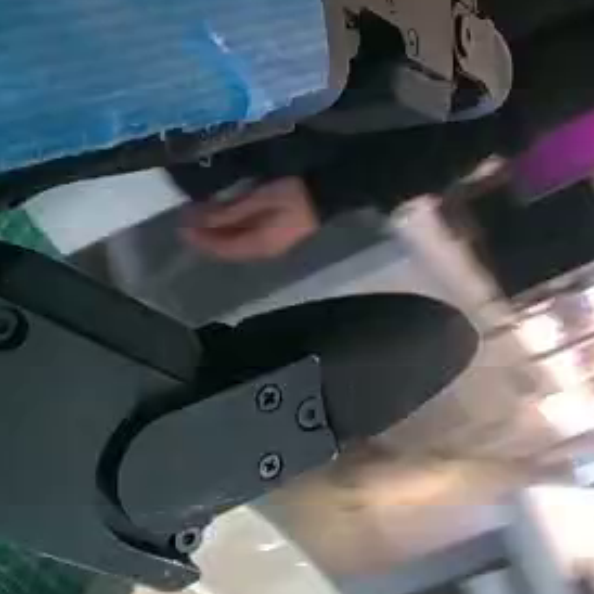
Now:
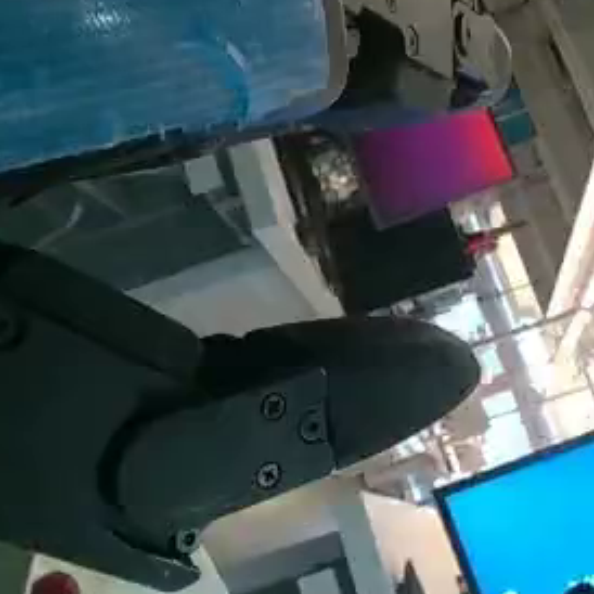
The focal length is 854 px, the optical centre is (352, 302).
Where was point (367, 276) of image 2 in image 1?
[515, 254]
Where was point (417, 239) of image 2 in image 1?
[566, 210]
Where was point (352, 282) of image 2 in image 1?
[502, 262]
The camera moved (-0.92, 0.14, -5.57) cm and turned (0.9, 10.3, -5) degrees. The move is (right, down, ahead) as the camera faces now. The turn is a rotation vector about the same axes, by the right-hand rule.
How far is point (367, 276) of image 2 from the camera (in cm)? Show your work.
Match in image 1: (515, 254)
Lens distortion: small
With the camera's turn undone = (515, 254) rotated by (-0.9, -10.3, 5) degrees = (363, 276)
Parallax in x = 363 − 367 = -4 px, too small to triangulate
Estimated depth ≈ 240.1 cm
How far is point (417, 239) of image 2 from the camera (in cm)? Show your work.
Match in image 1: (566, 210)
Lens distortion: small
With the camera's turn undone = (566, 210) rotated by (-0.9, -10.3, 5) degrees = (415, 238)
Parallax in x = 415 − 417 = -2 px, too small to triangulate
Estimated depth ≈ 238.2 cm
